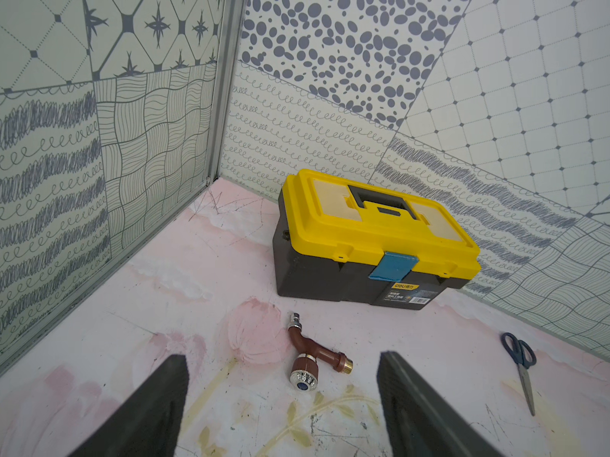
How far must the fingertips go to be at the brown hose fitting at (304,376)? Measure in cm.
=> My estimate: 30.3 cm.
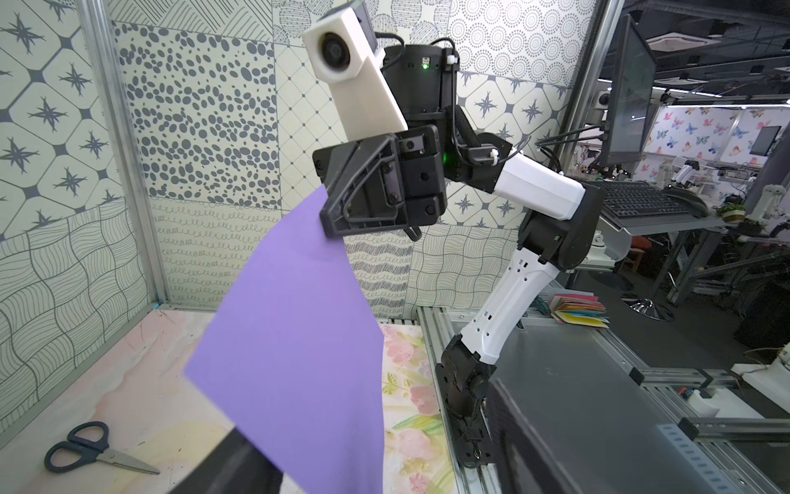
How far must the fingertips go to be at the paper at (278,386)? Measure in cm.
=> My estimate: 3.7 cm.
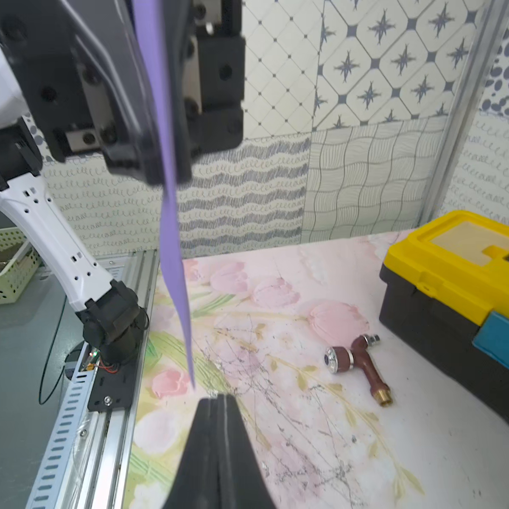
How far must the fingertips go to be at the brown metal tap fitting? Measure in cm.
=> My estimate: 43.0 cm.
